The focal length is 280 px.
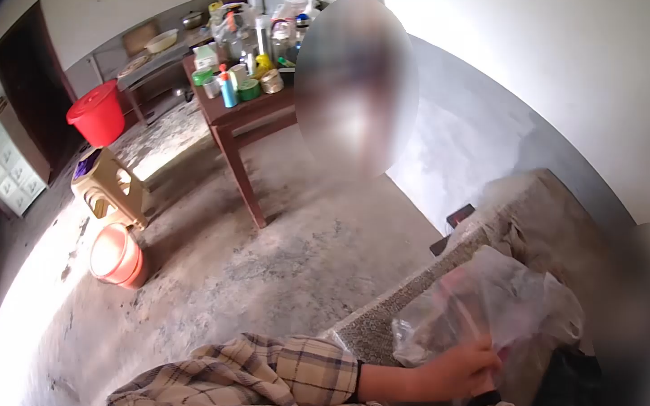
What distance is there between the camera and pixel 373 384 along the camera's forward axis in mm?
281

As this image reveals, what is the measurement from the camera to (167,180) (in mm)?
1985

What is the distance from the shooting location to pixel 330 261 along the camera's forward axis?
4.880ft

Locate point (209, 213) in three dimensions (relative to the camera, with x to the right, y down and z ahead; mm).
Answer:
(-775, 53, 1748)

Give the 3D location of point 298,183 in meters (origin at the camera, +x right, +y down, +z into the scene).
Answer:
(-0.167, -0.125, 1.780)

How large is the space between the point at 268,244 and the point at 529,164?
1.371 meters

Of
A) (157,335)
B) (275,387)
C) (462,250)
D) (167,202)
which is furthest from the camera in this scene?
(167,202)

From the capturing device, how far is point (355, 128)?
1687 millimetres

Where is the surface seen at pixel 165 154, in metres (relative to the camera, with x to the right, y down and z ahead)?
(-1.475, -0.480, 2.241)

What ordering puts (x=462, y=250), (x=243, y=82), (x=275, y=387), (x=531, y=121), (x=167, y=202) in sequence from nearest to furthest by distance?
(x=275, y=387)
(x=462, y=250)
(x=531, y=121)
(x=243, y=82)
(x=167, y=202)

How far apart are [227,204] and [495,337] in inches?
68.34

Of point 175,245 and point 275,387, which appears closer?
point 275,387

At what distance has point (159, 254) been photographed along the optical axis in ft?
5.339

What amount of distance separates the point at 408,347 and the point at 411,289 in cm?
13.9

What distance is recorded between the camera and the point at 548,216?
0.619 metres

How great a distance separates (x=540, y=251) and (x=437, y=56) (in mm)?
888

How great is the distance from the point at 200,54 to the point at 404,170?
51.69 inches

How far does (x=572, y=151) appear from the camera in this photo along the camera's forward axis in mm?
621

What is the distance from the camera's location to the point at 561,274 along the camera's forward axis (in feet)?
1.635

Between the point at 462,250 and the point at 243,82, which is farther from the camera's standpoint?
the point at 243,82

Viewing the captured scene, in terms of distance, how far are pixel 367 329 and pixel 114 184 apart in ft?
6.475

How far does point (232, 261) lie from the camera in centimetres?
152.0

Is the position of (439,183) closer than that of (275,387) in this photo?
No
